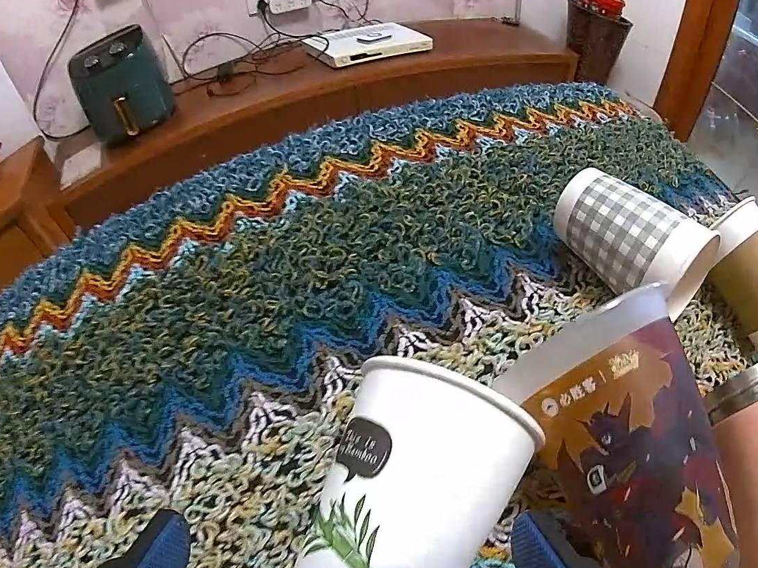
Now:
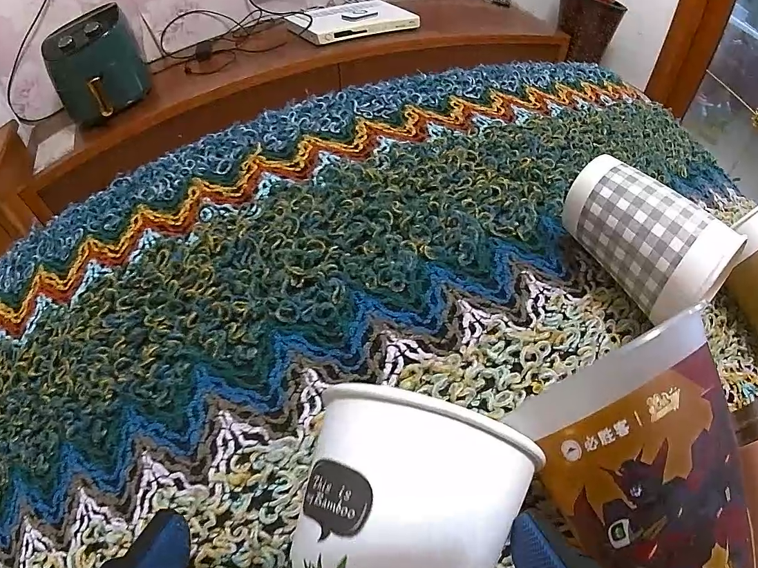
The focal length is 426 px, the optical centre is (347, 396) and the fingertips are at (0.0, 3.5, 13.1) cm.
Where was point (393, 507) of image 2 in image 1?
[408, 458]
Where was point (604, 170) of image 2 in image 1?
[588, 181]
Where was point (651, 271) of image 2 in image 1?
[630, 268]
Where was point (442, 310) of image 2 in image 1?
[447, 307]
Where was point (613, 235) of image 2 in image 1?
[596, 238]
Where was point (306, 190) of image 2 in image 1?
[328, 205]
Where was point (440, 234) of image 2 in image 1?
[445, 243]
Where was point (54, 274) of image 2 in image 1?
[99, 276]
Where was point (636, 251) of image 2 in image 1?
[615, 251]
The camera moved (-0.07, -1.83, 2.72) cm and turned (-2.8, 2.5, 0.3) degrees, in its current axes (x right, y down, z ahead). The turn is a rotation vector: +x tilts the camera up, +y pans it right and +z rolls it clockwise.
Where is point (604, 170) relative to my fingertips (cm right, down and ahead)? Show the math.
In image 1: (588, 181)
Lens distortion: too large to triangulate
Estimated depth: about 15.5 cm
Right of the camera: about 12.3 cm
Down from the camera: about -10.9 cm
Offset = (right, down, depth) - fingertips = (12.3, -10.9, 15.5) - (0.0, 3.5, 13.1) = (12.3, -14.4, 2.4) cm
Is that point where the fingertips would close? no
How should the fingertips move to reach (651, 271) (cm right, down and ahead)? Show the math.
In image 1: (630, 268)
Lens distortion: too large to triangulate
Estimated depth: about 14.4 cm
Right of the camera: about 13.2 cm
Down from the camera: about -5.4 cm
Offset = (right, down, depth) - fingertips = (13.2, -5.4, 14.4) - (0.0, 3.5, 13.1) = (13.2, -8.9, 1.3) cm
Is that point where the fingertips would close? no
